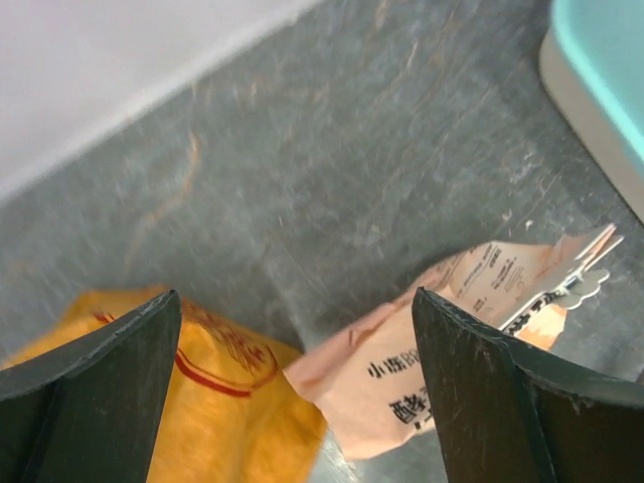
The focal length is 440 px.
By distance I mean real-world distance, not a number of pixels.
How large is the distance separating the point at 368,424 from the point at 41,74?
423mm

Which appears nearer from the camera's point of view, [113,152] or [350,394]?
[350,394]

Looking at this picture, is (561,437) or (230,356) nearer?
(561,437)

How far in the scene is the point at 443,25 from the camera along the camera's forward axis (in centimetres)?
51.6

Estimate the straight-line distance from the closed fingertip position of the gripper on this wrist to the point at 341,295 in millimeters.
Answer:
334

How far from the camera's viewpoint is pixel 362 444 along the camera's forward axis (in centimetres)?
27.9

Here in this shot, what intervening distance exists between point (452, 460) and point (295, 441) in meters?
0.340

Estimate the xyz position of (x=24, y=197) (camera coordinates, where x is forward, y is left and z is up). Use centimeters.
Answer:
(50.0, 35.6, 5.2)

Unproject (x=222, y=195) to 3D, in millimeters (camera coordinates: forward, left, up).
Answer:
(495, 114, 53)

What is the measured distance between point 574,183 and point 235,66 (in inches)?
16.06

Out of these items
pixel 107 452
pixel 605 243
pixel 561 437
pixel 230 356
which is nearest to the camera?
pixel 561 437

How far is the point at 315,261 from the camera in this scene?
1.590 feet

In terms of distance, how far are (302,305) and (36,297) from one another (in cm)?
30.9

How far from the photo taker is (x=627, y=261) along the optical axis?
0.479 meters

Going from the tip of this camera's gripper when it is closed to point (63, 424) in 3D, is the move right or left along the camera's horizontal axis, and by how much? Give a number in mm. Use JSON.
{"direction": "left", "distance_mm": 36}

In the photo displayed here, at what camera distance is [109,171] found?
0.502 m

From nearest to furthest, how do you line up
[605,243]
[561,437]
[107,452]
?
[561,437] → [107,452] → [605,243]

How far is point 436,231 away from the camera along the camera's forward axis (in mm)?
486

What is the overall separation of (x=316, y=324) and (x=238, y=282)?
0.098 meters

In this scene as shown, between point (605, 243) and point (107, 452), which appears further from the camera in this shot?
point (605, 243)

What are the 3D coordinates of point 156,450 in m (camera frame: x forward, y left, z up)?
(0.255, 0.100, -0.126)

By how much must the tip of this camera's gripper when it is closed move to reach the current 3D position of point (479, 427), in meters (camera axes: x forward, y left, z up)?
(-0.053, -0.043, -0.021)

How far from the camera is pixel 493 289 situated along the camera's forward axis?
386mm

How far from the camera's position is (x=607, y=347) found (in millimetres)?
468

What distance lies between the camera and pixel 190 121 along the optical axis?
0.507 metres

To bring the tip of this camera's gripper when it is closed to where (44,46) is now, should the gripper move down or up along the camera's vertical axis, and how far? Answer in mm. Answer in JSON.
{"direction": "up", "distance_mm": 194}

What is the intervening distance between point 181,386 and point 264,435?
151 mm
